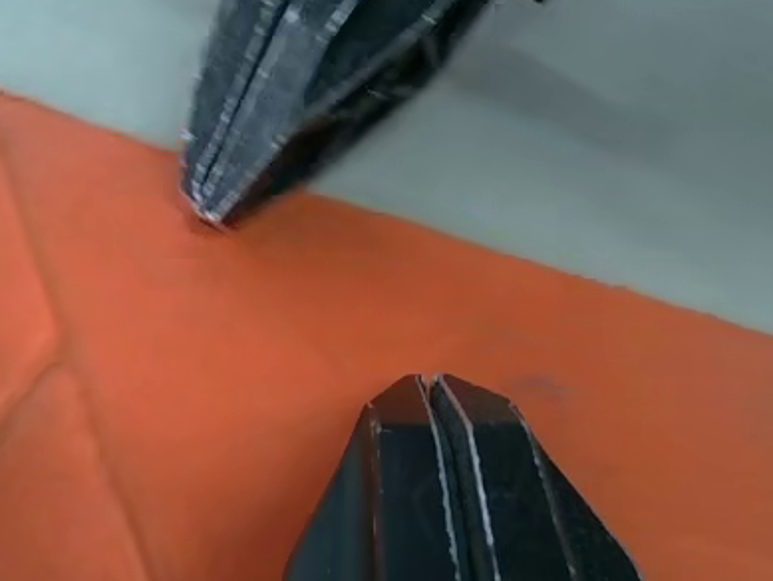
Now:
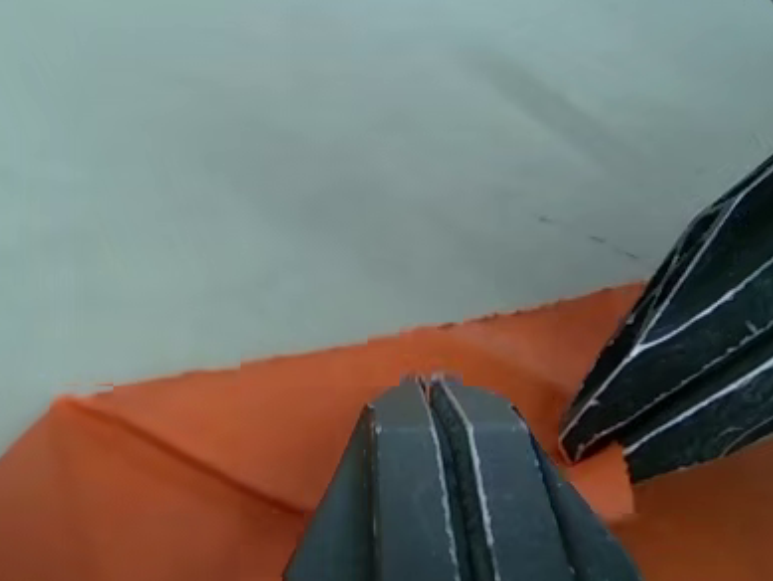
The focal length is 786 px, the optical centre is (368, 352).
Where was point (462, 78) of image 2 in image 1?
out of view
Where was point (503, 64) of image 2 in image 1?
out of view
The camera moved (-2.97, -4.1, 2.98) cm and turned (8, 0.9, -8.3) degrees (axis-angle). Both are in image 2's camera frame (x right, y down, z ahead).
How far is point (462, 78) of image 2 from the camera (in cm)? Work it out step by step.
Match in image 1: out of view, so can't triangulate
Depth by eye: about 17.8 cm
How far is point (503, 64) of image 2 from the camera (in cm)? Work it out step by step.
Match in image 1: out of view, so can't triangulate
Depth by eye: about 18.5 cm
